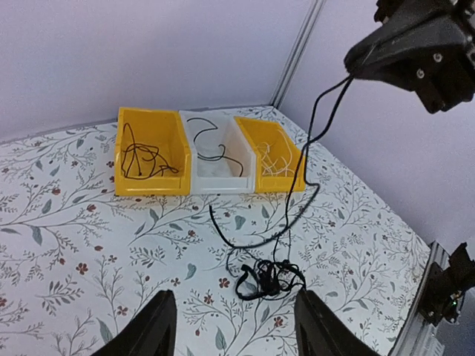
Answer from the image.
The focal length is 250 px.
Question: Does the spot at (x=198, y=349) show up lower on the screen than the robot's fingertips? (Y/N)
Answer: Y

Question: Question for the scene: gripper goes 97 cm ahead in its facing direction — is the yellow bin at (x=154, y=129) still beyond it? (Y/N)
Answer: N

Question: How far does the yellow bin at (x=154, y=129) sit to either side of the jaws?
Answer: 16.5 cm left

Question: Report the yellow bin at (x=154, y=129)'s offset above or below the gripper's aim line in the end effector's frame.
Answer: 4.0 cm down

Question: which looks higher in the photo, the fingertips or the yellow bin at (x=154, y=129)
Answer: the yellow bin at (x=154, y=129)

